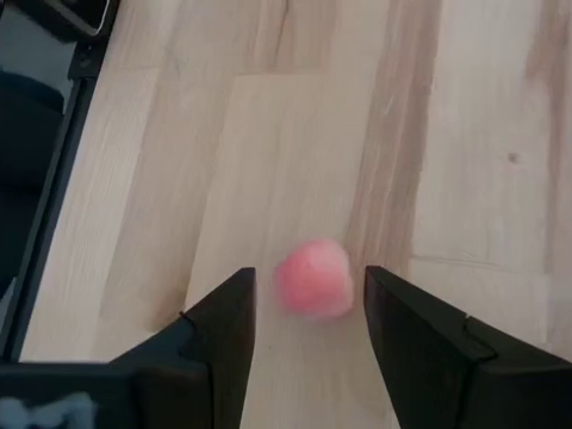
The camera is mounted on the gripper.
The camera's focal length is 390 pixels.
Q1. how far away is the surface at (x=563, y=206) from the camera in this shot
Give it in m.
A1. 0.140 metres

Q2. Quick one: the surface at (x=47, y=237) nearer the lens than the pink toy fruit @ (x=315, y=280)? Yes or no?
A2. no

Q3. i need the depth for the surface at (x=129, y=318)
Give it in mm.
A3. 183 millimetres

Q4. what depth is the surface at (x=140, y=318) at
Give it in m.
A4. 0.182 metres

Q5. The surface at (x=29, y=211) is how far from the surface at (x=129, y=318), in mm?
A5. 604 millimetres

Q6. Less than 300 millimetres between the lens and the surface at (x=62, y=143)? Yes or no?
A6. yes

